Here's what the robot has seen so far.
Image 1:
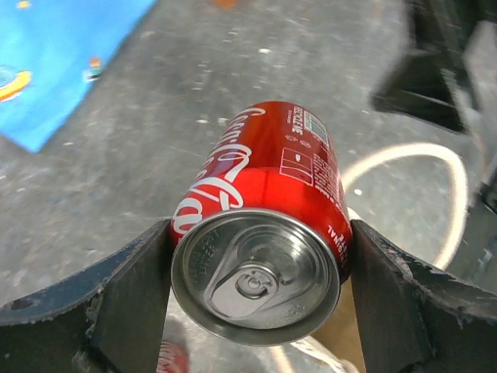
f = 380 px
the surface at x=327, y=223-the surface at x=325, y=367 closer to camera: surface at x=327, y=223
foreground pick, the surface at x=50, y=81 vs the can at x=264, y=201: can at x=264, y=201
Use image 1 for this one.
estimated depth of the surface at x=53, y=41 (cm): 44.5
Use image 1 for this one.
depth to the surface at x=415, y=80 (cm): 22.3
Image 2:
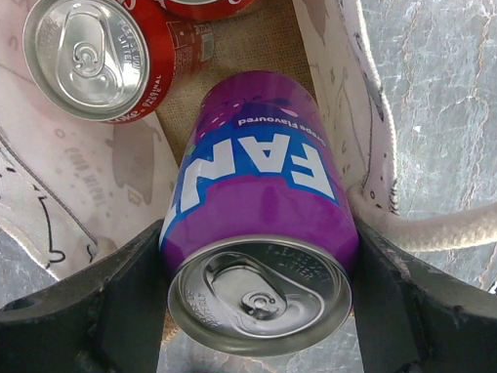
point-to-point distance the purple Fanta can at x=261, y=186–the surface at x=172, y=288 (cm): 3.8
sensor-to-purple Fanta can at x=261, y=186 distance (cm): 10.5
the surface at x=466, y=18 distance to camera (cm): 23.4
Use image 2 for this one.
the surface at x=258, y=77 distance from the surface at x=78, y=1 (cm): 7.9
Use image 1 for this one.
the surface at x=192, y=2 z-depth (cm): 48.4
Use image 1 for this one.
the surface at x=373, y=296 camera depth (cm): 10.5
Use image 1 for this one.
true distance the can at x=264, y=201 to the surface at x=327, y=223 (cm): 2.1
